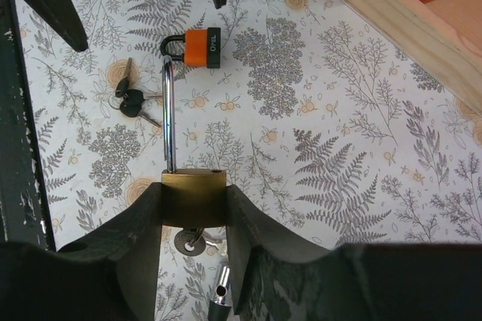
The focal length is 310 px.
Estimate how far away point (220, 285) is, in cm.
31.8
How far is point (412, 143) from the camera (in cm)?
36.5
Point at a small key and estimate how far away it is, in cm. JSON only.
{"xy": [132, 111], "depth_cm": 36.0}
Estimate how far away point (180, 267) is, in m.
0.340
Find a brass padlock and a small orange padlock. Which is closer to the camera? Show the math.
Brass padlock: pixel (194, 187), depth ≈ 14.0 cm
Small orange padlock: pixel (201, 55), depth ≈ 35.7 cm
Compare the depths: 14.0 < 35.7
Answer: brass padlock
